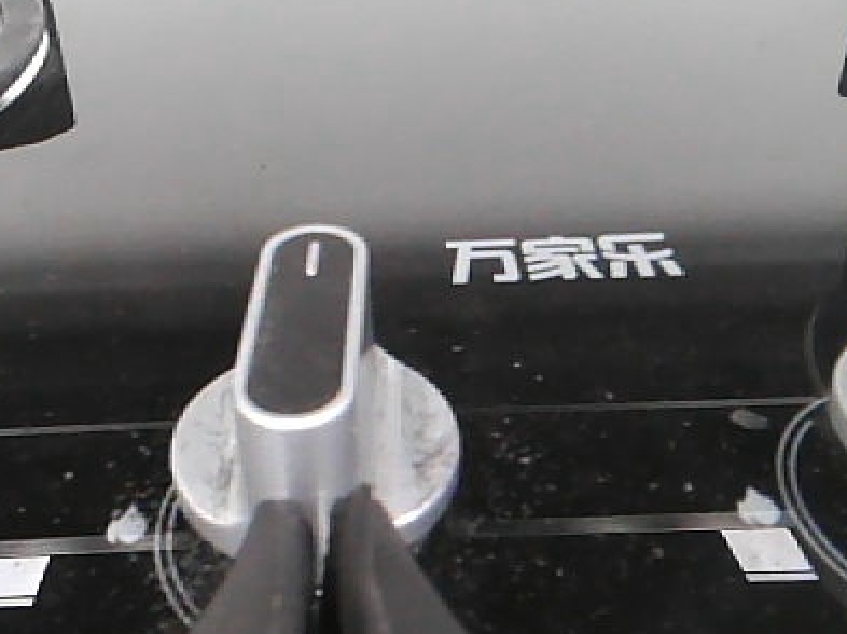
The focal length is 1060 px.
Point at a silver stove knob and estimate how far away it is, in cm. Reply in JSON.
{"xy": [315, 415], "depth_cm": 12.6}
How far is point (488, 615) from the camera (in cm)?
15.3
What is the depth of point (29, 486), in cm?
18.1
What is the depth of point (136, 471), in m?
0.182
